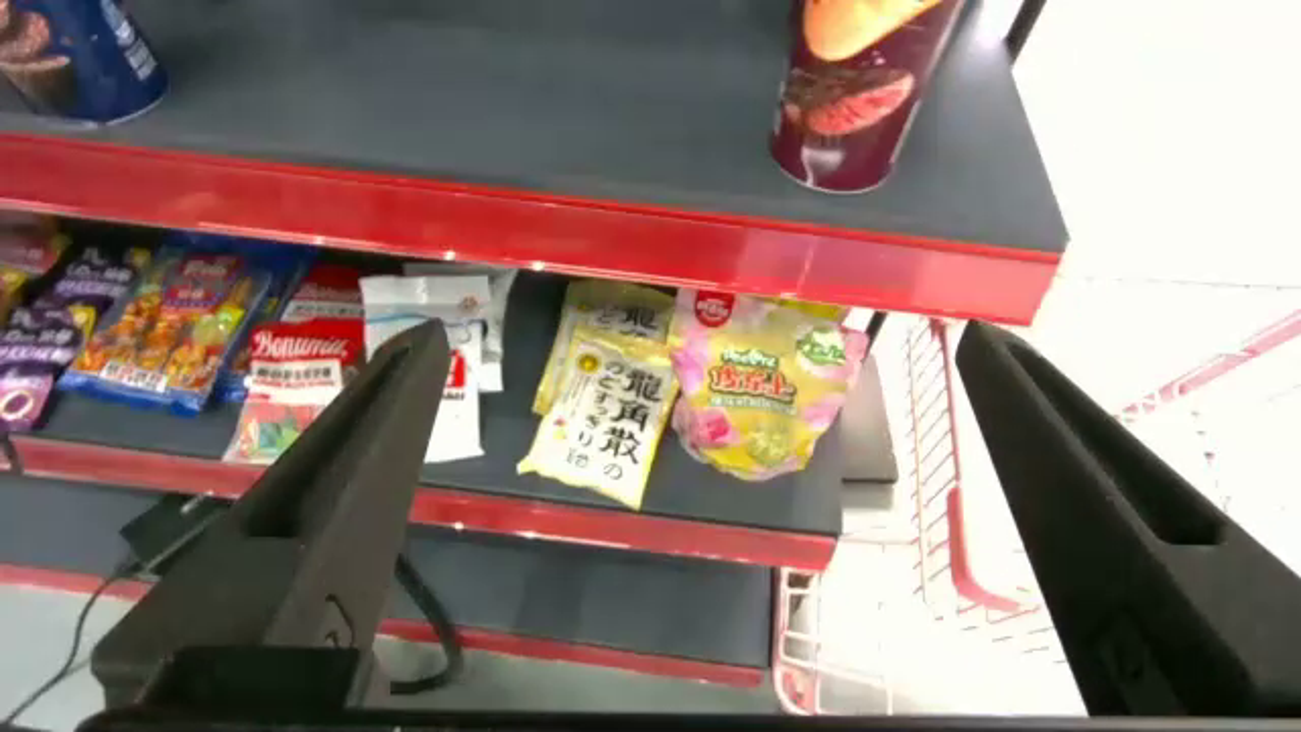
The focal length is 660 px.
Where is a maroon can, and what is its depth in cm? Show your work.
Pixel: (854, 90)
Endpoints: (787, 75), (919, 101)
Apparent span = √((919 − 787)² + (101 − 75)²) = 135 px
True span ≈ 5.9 cm
Depth = focal length × true span / apparent span = 660 × 5.9 / 135 = 28.8 cm
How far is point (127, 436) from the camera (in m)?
0.696
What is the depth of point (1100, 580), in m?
0.083
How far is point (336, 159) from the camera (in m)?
0.333
